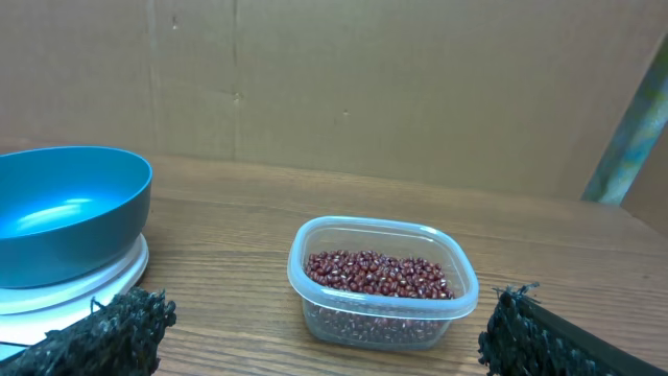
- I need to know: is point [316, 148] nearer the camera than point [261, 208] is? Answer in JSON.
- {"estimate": false}
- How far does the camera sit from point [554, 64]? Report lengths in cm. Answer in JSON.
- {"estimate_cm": 54.1}
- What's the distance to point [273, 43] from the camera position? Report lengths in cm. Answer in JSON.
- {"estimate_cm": 55.0}
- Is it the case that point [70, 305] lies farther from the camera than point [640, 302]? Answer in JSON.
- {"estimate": false}
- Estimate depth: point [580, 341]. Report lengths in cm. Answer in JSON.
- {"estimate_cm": 6.6}
